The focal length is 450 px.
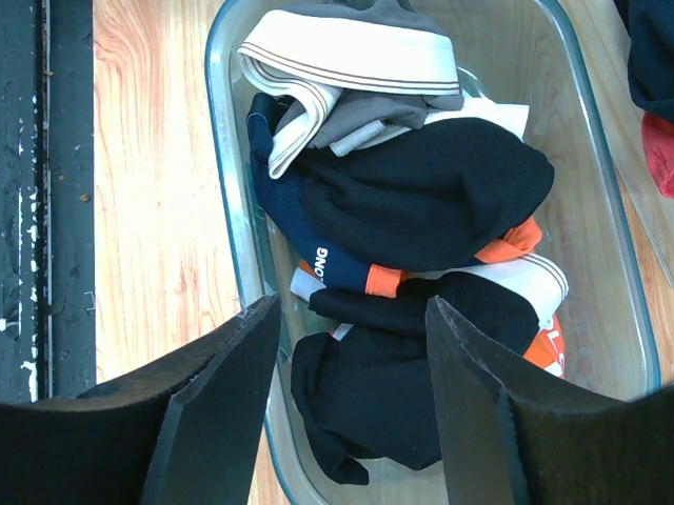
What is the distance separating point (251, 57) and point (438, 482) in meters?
0.32

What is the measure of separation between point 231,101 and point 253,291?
11.3 centimetres

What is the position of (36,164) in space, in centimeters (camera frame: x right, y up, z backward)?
(-21.2, 6.2, -33.4)

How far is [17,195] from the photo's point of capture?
33.0 cm

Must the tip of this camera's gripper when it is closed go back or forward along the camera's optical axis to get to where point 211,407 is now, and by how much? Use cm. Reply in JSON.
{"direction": "back", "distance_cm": 6.0}

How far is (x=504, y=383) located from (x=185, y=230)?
298 mm

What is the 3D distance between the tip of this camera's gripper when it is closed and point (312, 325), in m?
0.18

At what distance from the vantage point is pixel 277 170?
0.28 m

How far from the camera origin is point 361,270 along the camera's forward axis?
26.6cm

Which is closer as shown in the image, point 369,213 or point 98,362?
point 369,213

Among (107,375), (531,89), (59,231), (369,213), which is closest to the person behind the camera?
(369,213)

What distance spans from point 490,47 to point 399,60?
177mm

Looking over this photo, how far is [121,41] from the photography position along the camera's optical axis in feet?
1.15

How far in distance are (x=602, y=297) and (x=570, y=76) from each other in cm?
15.8

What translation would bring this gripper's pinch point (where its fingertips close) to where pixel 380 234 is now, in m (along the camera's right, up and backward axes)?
(0.020, 0.029, -0.105)

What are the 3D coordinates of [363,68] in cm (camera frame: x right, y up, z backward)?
(1.5, 10.2, -24.9)

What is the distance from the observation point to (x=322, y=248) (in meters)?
0.27

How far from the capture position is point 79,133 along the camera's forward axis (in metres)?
0.35

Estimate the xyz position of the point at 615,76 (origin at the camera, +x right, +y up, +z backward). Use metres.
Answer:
(0.223, 0.141, -0.343)

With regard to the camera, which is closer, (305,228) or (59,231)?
(305,228)

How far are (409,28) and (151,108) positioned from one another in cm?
20.4

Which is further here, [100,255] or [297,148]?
[100,255]

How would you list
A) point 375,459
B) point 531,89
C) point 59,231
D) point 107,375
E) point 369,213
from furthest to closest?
point 531,89 → point 59,231 → point 107,375 → point 375,459 → point 369,213

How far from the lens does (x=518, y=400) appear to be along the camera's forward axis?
6.4 centimetres

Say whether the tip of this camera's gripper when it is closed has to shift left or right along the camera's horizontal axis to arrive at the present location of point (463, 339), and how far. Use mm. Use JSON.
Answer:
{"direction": "right", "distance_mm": 24}

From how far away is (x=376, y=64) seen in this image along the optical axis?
24.9 cm

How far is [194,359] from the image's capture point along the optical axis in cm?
9.5
